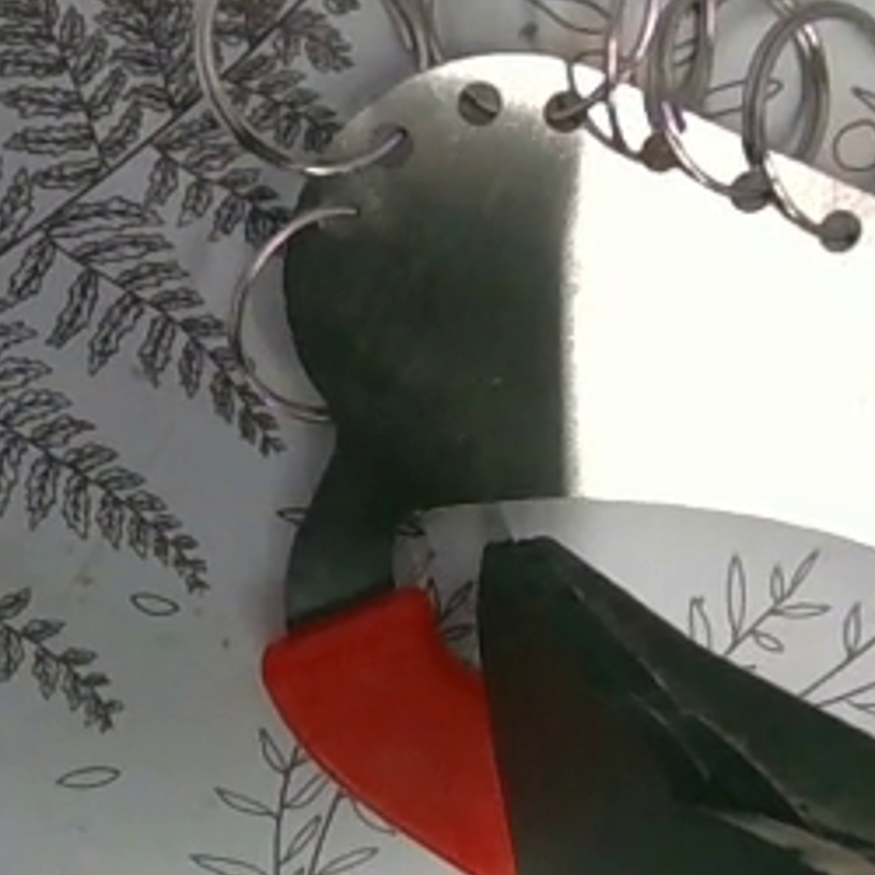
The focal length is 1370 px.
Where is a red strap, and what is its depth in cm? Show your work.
Location: (365, 684)
Edges: (356, 795), (486, 711)
Apparent size = sqrt((486 - 356)^2 + (795 - 711)^2) = 155 px
True size: about 1.8 cm
Depth = focal length * true size / apparent size = 1370 * 1.8 / 155 = 15.9 cm
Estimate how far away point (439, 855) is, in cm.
15.8
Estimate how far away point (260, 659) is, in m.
0.154
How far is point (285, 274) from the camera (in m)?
0.144
